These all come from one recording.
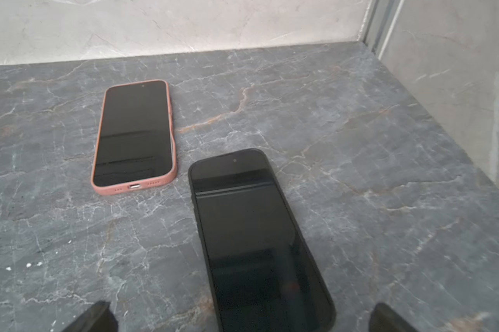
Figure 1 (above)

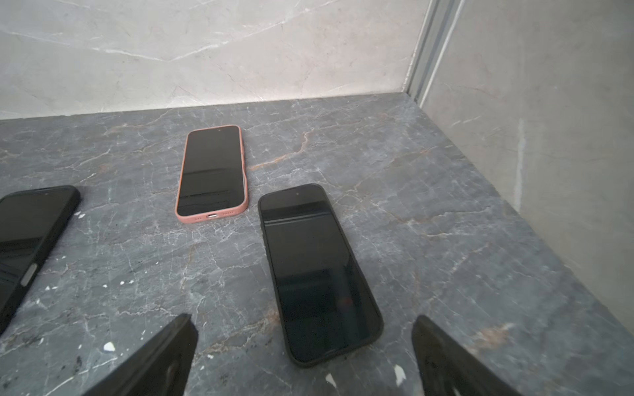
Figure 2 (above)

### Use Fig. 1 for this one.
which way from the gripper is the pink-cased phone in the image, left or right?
Left.

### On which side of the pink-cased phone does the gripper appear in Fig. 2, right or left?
Right.

